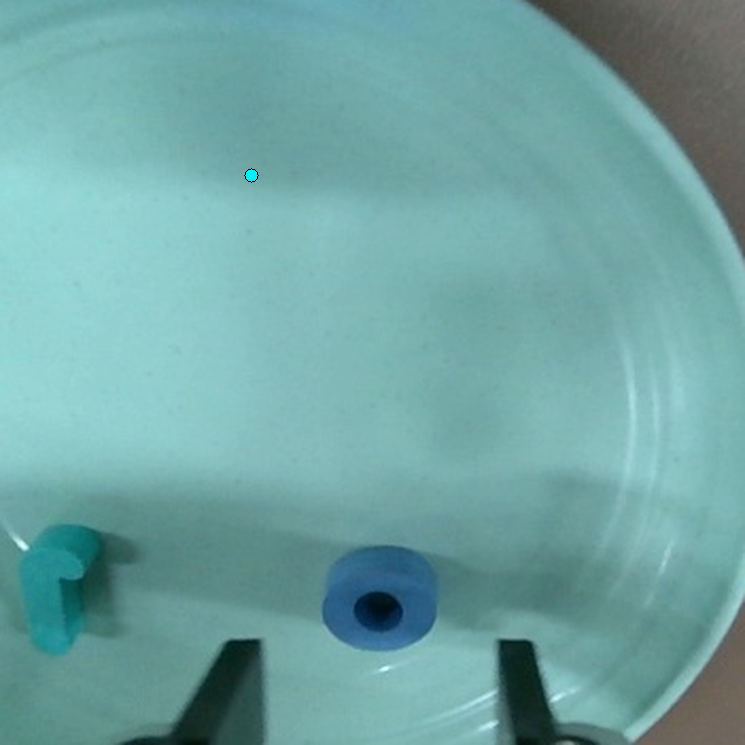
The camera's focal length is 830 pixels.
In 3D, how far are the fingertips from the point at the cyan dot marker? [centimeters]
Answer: That's about 10.1 cm.
